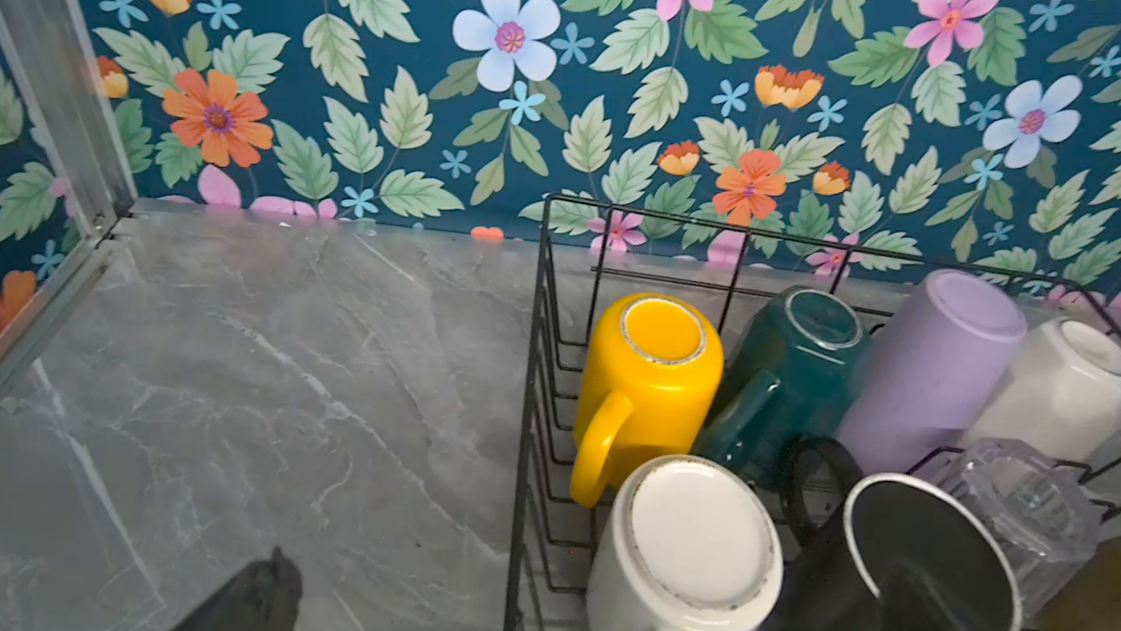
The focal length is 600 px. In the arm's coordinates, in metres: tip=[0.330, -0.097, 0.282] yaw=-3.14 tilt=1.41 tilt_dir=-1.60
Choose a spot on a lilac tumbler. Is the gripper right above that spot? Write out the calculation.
Lilac tumbler: pixel (949, 339)
Spot straight below the gripper: below the image
Offset right in the image ≈ 0.248 m
Offset up in the image ≈ 0.215 m
Image right, in the arm's axes = (cos(yaw), sin(yaw)) = (cos(-3.14), sin(-3.14)) = (-1.000, -0.002)
Image up, in the arm's axes = (-sin(yaw), cos(yaw)) = (0.002, -1.000)
Move = offset right × image right + offset up × image up = 0.248 × (-1.000, -0.002) + 0.215 × (0.002, -1.000) = (-0.248, -0.215) m
Goal = tip + move = (0.330, -0.097) + (-0.248, -0.215) = (0.082, -0.312) m
Distance to move = √((-0.248)² + (-0.215)²) = 0.328 m
Lined up (within 0.02 m)? 0.328 ≥ 0.02, so no
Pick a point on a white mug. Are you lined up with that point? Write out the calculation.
White mug: pixel (687, 558)
Spot straight below the gripper: below the image
Offset right in the image ≈ 0.080 m
Offset up in the image ≈ 0.098 m
Image right, in the arm's axes = (cos(yaw), sin(yaw)) = (cos(-3.14), sin(-3.14)) = (-1.000, -0.002)
Image up, in the arm's axes = (-sin(yaw), cos(yaw)) = (0.002, -1.000)
Move = offset right × image right + offset up × image up = 0.080 × (-1.000, -0.002) + 0.098 × (0.002, -1.000) = (-0.080, -0.098) m
Goal = tip + move = (0.330, -0.097) + (-0.080, -0.098) = (0.250, -0.195) m
Distance to move = √((-0.080)² + (-0.098)²) = 0.127 m
Lined up (within 0.02 m)? 0.127 ≥ 0.02, so no
